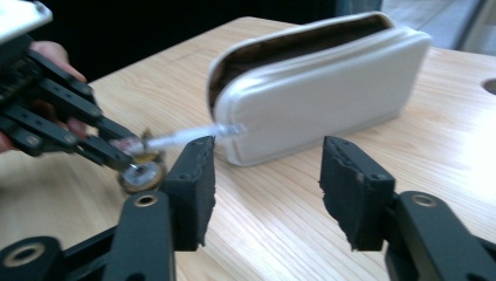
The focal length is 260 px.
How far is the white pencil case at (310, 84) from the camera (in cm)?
22.6
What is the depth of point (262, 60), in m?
0.246
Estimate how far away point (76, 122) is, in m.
0.219
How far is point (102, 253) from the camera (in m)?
0.064
